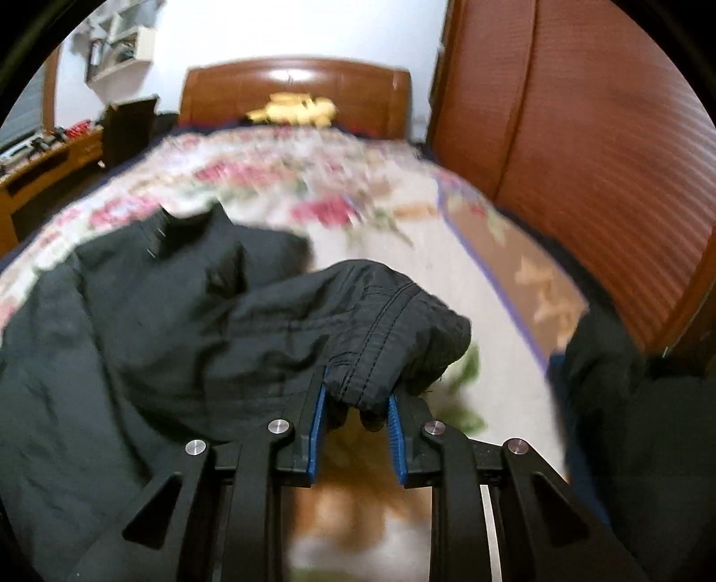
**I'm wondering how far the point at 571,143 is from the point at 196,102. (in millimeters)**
1865

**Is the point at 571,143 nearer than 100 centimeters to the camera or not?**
yes

